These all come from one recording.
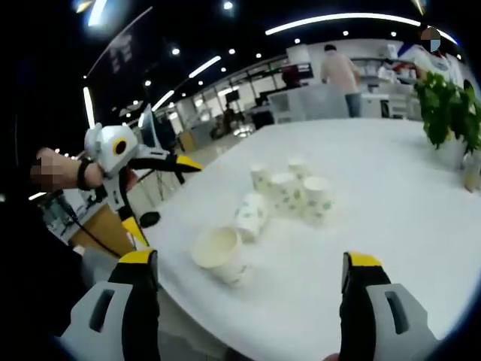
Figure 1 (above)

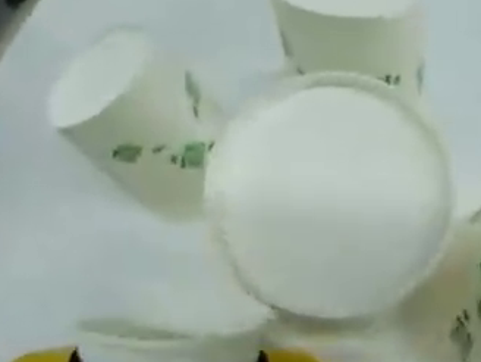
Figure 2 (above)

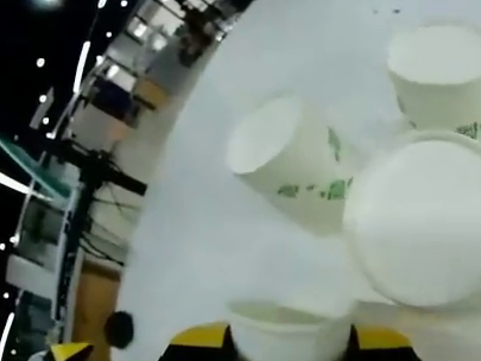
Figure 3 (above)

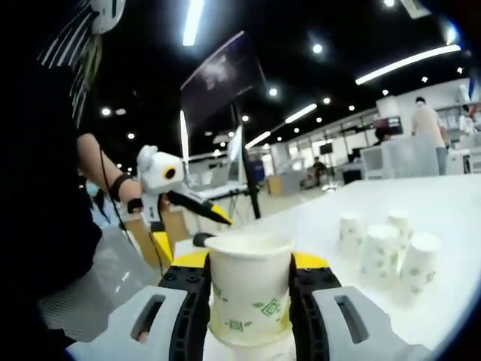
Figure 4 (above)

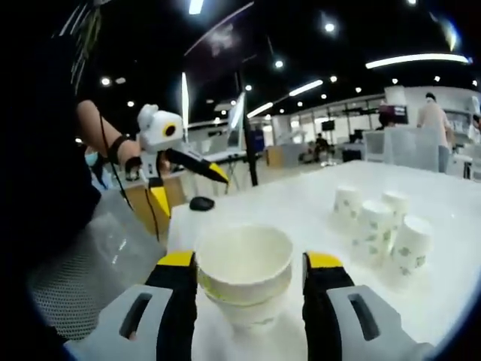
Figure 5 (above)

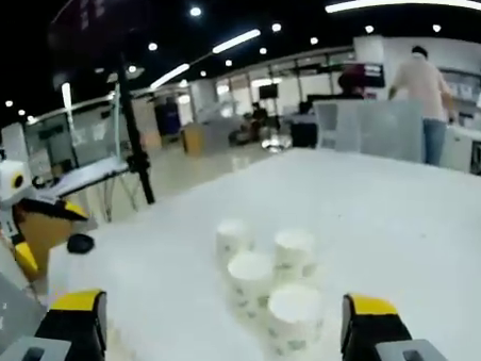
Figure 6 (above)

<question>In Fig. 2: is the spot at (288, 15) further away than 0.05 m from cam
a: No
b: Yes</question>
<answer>b: Yes</answer>
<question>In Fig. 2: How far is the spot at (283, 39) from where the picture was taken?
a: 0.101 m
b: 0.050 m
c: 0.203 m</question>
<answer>a: 0.101 m</answer>
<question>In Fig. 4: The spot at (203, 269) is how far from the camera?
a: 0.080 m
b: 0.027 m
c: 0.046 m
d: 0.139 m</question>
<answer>a: 0.080 m</answer>
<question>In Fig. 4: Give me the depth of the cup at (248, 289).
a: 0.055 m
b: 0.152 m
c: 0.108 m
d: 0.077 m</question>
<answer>d: 0.077 m</answer>
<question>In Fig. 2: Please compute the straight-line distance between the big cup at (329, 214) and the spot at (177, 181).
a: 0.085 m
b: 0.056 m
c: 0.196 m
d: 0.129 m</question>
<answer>a: 0.085 m</answer>
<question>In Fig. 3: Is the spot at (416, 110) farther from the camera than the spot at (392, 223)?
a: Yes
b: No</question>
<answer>a: Yes</answer>
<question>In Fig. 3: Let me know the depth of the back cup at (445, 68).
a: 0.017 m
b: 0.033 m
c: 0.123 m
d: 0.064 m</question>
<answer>d: 0.064 m</answer>
